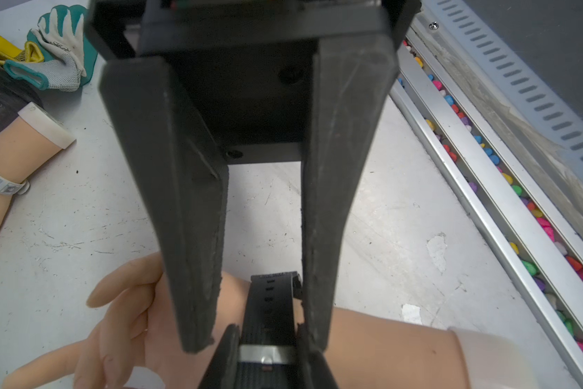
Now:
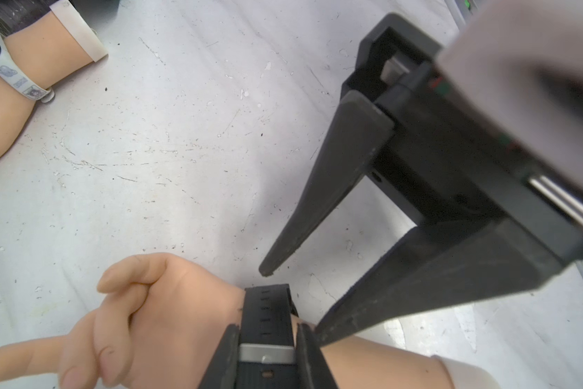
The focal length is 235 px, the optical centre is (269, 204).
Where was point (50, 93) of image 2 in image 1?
[25, 184]
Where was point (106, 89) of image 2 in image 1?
[77, 172]
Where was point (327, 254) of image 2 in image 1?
hidden
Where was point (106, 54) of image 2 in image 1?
[74, 140]
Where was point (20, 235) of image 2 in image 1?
[7, 326]
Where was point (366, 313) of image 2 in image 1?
moved
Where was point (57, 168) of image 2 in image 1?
[38, 254]
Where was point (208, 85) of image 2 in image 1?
hidden
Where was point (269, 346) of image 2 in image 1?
moved
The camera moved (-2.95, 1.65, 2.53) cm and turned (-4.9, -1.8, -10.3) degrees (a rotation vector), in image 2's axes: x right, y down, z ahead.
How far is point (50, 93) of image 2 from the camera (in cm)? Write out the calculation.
Same point in image 1: (25, 184)
Lens distortion: small, but non-square pixels can throw off triangulation
Depth by eye ≈ 24.3 cm
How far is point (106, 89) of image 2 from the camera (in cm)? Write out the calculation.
Same point in image 1: (77, 172)
Lens distortion: small, but non-square pixels can throw off triangulation
Depth by eye ≈ 24.5 cm
